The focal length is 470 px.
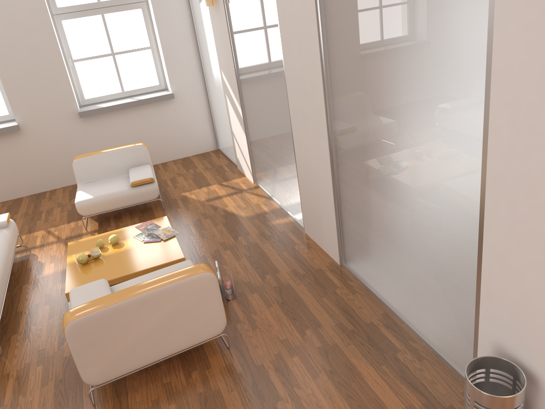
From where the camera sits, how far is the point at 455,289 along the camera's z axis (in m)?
2.52

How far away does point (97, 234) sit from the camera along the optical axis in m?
5.16

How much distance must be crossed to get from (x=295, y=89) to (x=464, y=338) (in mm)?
2243

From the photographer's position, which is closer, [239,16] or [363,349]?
[363,349]

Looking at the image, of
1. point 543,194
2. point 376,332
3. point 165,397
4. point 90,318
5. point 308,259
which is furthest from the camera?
point 308,259

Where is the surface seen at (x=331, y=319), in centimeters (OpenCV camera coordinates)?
(42, 81, 331)

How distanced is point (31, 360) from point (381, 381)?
243 cm

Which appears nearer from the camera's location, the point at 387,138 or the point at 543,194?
the point at 543,194

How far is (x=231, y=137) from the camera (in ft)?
21.1

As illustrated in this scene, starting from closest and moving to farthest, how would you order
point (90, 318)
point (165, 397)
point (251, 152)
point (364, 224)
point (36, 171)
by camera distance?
1. point (90, 318)
2. point (165, 397)
3. point (364, 224)
4. point (251, 152)
5. point (36, 171)

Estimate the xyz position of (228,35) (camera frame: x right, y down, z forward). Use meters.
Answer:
(-0.48, -1.85, 5.18)

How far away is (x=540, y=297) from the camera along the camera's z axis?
195 cm

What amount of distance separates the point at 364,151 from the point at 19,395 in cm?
274

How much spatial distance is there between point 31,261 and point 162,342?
2.62 meters

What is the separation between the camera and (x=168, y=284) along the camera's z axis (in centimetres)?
279

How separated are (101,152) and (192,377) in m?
3.59

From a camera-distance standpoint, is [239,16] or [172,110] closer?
[239,16]

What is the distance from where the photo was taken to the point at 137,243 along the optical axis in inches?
176

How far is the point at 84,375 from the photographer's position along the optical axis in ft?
8.97

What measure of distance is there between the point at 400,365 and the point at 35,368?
8.08 feet

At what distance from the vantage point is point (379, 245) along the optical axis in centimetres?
320

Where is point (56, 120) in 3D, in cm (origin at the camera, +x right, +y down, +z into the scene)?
(-297, -115, 649)

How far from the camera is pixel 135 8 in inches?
262
